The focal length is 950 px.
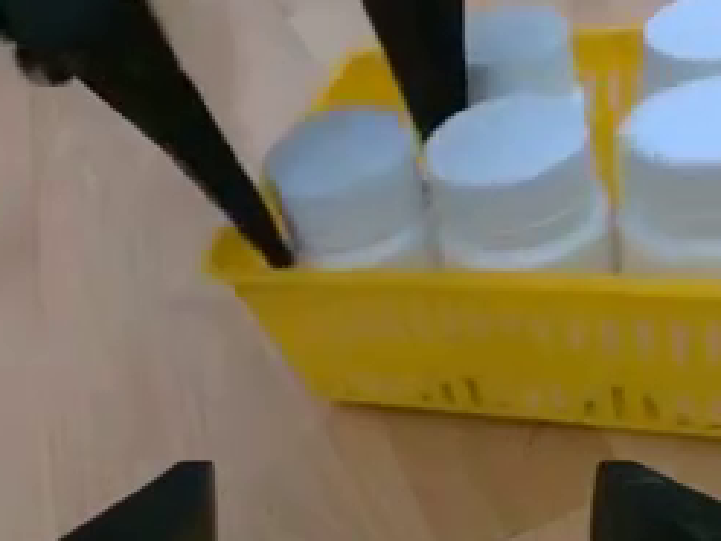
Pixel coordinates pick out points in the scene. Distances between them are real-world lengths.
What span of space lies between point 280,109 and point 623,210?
236mm

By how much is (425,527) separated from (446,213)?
0.249ft

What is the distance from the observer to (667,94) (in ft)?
0.685

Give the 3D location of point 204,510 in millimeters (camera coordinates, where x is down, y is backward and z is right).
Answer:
(24, -92, -16)

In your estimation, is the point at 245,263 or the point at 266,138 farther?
the point at 266,138

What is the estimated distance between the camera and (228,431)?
0.268m

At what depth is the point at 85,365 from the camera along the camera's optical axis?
0.309 meters

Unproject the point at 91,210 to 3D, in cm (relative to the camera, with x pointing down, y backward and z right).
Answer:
(-2.5, -39.1, -11.3)

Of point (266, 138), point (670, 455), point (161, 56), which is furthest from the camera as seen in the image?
point (266, 138)

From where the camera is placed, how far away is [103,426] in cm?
28.3

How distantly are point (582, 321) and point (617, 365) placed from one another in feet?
0.050

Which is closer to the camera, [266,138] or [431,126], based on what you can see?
[431,126]

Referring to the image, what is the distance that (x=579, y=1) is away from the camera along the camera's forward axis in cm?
42.5

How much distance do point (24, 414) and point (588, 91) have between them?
20.1cm

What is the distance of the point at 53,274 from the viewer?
0.359 meters

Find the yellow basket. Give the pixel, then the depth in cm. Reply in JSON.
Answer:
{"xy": [597, 347], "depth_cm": 20.9}

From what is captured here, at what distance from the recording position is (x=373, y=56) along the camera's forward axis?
0.947ft

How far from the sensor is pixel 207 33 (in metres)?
0.511
